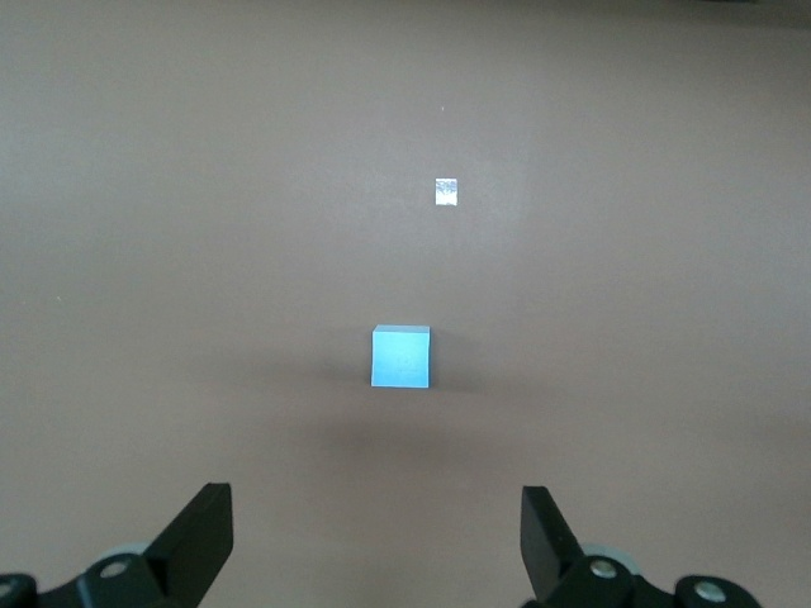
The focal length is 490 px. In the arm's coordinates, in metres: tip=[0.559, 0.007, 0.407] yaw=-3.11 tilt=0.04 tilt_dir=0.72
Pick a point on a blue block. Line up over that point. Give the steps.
Blue block: at (401, 347)
Where the gripper would land: (410, 327)
Error right in the image ≈ -0.010 m
Error up in the image ≈ -0.019 m
Image right, in the arm's axes = (cos(yaw), sin(yaw)) = (cos(-3.11), sin(-3.11)) = (-1.000, -0.032)
Image up, in the arm's axes = (-sin(yaw), cos(yaw)) = (0.032, -1.000)
Move = error right * image right + error up * image up = -0.010 * (-1.000, -0.032) + (-0.019) * (0.032, -1.000) = (0.009, 0.019) m
Goal = tip + move = (0.559, 0.007) + (0.009, 0.019) = (0.568, 0.026) m
Distance to move = sqrt(0.009^2 + 0.019^2) = 0.021 m
Lined up already (within 0.02 m)? 0.021 >= 0.02, so no
